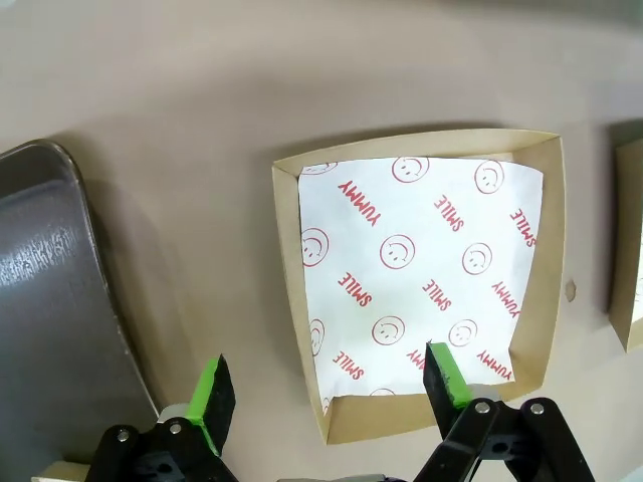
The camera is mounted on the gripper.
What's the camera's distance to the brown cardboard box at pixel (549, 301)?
Approx. 16.6 centimeters.
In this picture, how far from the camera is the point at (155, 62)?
Approx. 14.7 centimeters.
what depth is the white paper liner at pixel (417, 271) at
Approx. 17.8 centimeters.
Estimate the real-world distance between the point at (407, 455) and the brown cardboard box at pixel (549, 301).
Approx. 14.0 centimeters.
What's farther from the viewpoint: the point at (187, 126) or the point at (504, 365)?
The point at (504, 365).
